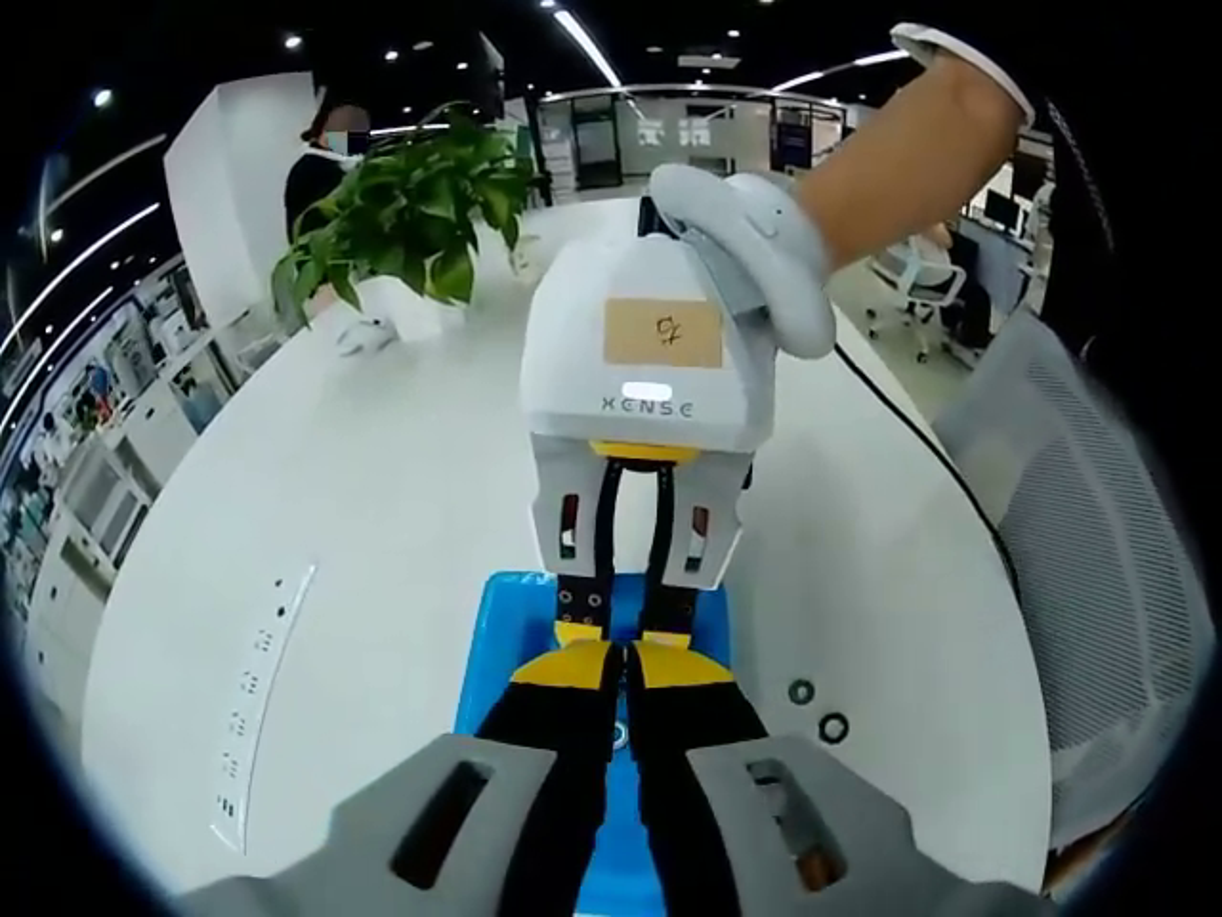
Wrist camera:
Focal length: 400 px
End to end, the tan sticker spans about 1.0 inches.
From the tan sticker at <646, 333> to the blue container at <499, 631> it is 6.8 inches.
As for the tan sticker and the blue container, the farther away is the blue container.
